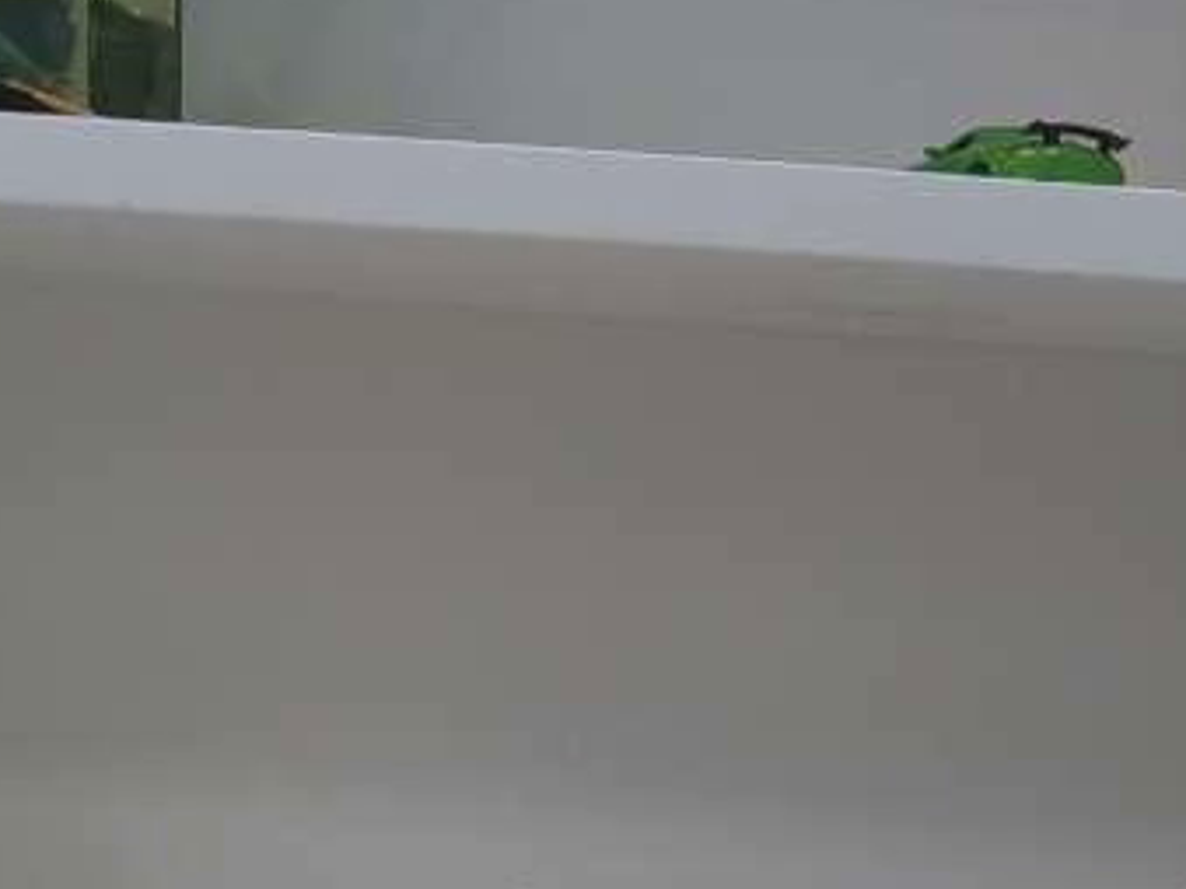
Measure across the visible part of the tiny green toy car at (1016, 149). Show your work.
True size ≈ 4.7 cm
Edge pixels: (937, 144), (1122, 156)
Size in the image = √((1122 − 937)² + (156 − 144)²) = 185 px
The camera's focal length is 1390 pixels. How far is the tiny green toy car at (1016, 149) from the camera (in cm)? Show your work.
Distance = focal length × true size / size in the image = 1390 × 4.7 / 185 = 35.3 cm
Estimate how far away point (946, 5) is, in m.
0.496
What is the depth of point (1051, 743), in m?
0.531
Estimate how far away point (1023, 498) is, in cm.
51.7
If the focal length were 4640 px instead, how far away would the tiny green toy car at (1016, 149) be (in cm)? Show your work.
Distance = focal length × true size / size in the image = 4640 × 4.7 / 185 = 117.9 cm
